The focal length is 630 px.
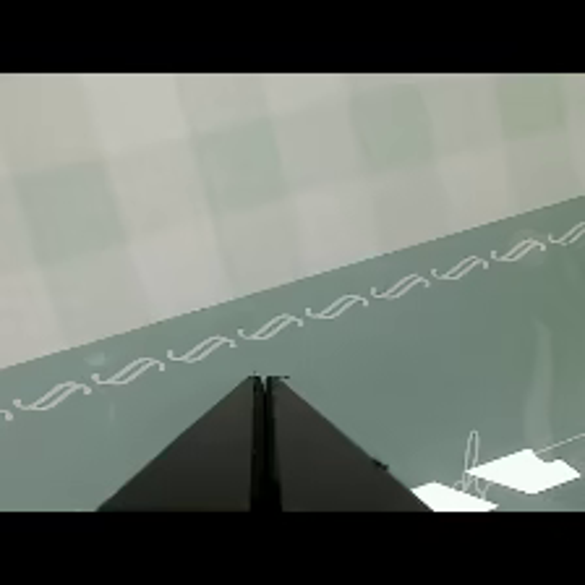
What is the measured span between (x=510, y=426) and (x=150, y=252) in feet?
0.71

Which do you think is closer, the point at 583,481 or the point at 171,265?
the point at 171,265

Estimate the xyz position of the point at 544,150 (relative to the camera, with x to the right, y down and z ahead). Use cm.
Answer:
(14.2, -8.0, 32.8)

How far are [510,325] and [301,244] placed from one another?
126 mm

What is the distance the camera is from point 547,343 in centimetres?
34.5

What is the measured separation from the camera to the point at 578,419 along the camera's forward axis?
14.04 inches

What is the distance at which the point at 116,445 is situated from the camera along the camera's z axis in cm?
28.9

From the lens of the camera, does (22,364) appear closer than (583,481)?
Yes

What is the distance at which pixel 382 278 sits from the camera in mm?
314

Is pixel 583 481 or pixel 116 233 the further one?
pixel 583 481

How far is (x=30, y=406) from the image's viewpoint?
0.28 meters

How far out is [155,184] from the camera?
0.28 metres

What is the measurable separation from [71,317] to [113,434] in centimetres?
5.8

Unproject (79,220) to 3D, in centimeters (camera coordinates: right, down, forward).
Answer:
(-8.4, -3.6, 27.2)

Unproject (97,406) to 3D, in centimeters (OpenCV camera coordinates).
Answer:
(-7.9, 4.7, 28.5)

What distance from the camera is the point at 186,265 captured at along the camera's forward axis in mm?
287

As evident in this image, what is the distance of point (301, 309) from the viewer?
0.999 feet

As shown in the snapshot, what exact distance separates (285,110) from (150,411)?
0.15 m

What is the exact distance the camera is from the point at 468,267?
32.6 centimetres

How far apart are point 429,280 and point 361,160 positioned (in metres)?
0.07

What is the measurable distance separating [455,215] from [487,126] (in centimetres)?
4.7
